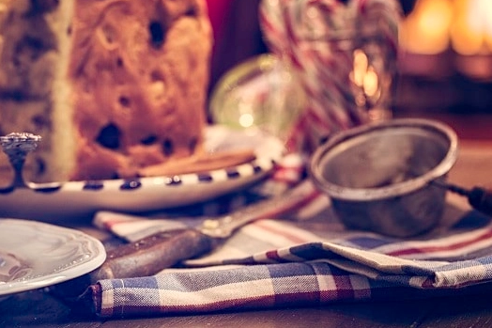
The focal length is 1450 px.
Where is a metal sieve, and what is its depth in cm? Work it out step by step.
Location: (387, 174)
Edges: (315, 183), (453, 164)
Span in pixels = √((453 - 315)² + (183 - 164)²) = 139 px
Actual span ≈ 7.4 cm
Depth = focal length · actual span / span in pixels = 1450 · 7.4 / 139 = 77.2 cm
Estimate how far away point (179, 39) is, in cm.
87.3
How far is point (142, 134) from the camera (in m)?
0.848
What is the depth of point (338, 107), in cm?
89.2
